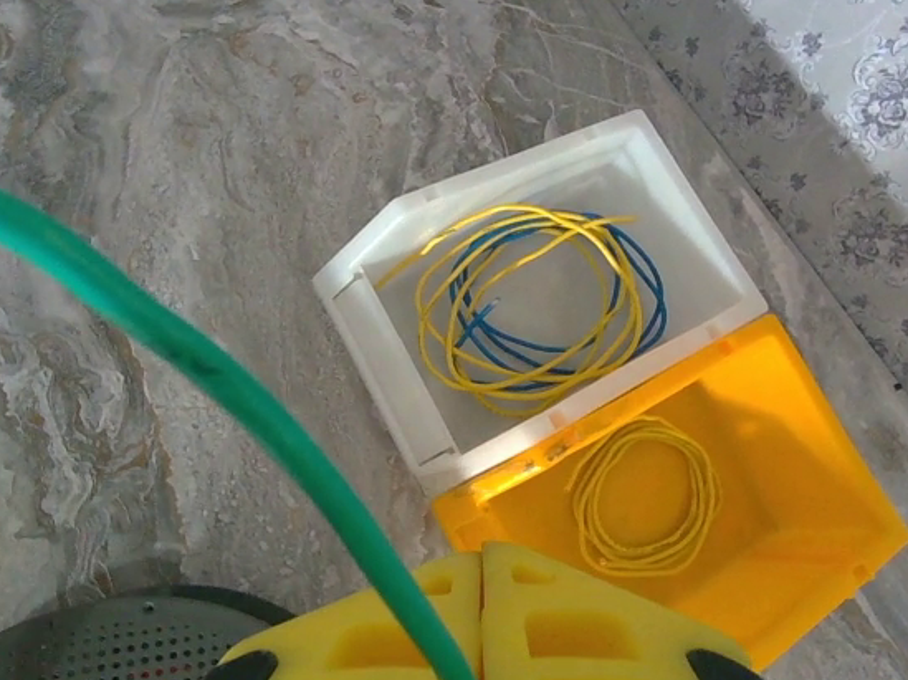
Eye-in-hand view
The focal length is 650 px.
true width of the white bin at (612,167): 5 inches
the white bin at (612,167) span: 7 inches
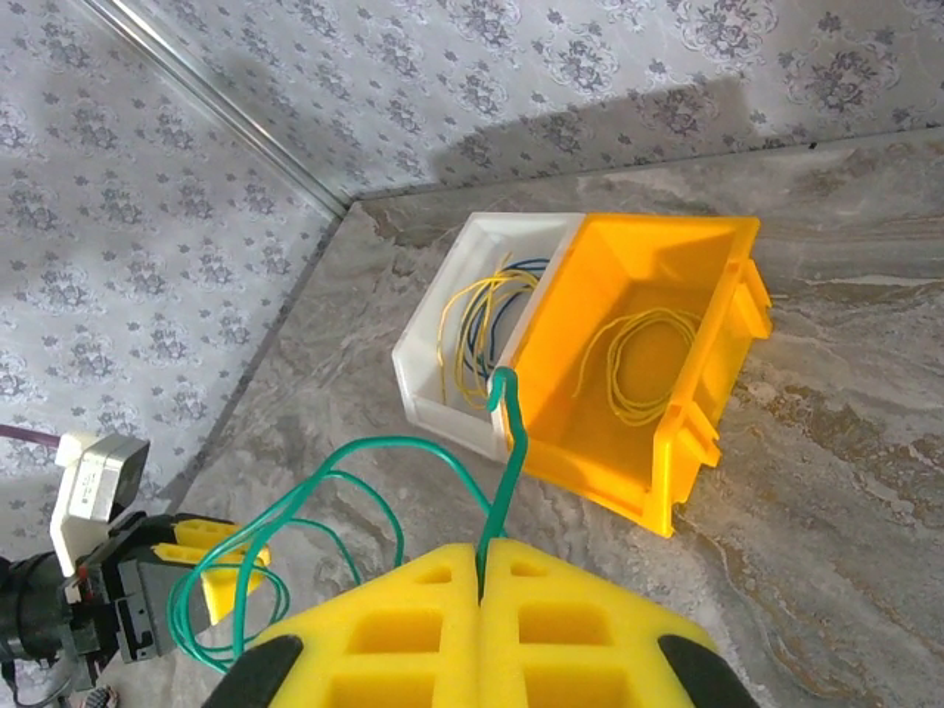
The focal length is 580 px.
true width of the yellow bin at (627,264): 5 inches
the yellow bin at (627,264) span: 7 inches
